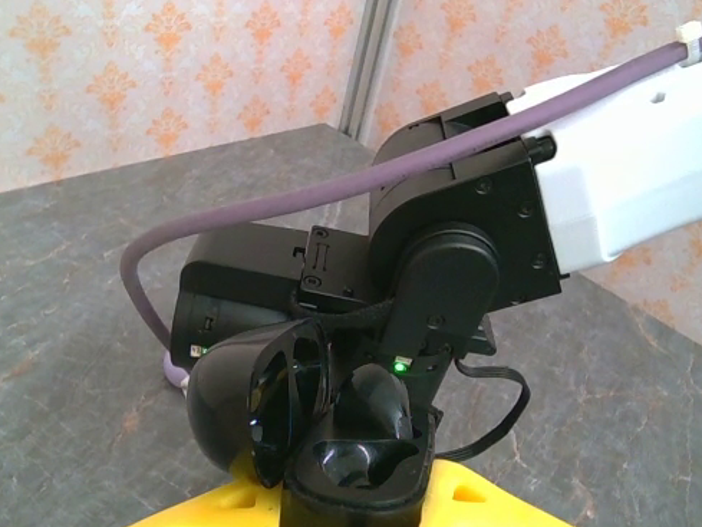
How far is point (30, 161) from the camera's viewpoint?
619mm

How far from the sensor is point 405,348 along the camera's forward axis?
0.216 m

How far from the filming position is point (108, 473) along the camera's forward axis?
0.374 m

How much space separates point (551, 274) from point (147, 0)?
0.592m

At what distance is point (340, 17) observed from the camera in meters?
0.851

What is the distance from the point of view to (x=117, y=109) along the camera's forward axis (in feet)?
2.181

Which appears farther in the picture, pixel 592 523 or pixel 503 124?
pixel 592 523

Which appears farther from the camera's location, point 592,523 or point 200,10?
point 200,10

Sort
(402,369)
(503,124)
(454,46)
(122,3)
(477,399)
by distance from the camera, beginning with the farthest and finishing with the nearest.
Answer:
(454,46) → (122,3) → (477,399) → (402,369) → (503,124)

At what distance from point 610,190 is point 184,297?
16.7 centimetres

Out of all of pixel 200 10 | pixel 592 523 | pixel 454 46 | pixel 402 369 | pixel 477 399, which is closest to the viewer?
pixel 402 369

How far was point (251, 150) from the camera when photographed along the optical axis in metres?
0.813

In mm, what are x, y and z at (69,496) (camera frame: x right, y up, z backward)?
(-183, -151, -355)

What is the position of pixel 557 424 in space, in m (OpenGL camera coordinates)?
(0.187, -0.145, -0.505)

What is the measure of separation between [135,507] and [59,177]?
439 mm

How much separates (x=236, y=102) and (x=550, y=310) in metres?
0.497

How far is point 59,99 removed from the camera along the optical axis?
1.999ft

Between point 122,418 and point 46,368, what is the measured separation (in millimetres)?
78

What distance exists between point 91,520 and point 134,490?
3.1cm

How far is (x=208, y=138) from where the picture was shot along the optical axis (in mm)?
787

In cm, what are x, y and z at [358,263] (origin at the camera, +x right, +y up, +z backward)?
(0.3, 0.0, -24.3)

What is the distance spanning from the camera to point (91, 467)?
0.374 meters

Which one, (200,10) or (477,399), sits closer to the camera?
(477,399)
